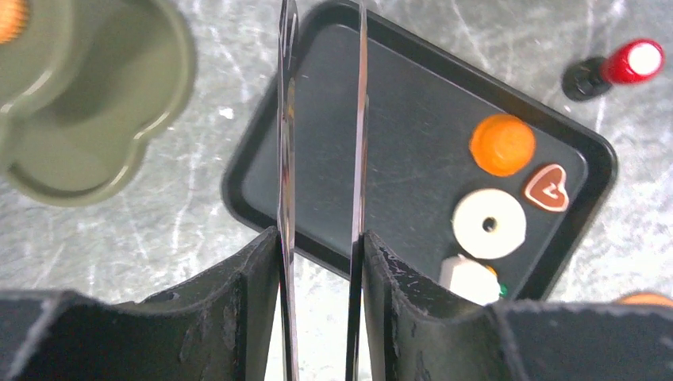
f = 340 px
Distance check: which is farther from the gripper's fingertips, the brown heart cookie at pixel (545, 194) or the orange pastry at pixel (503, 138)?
The brown heart cookie.

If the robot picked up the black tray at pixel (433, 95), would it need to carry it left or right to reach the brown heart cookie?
Right.

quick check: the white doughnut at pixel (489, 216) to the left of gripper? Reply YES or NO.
NO.

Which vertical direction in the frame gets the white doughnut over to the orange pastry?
Up.

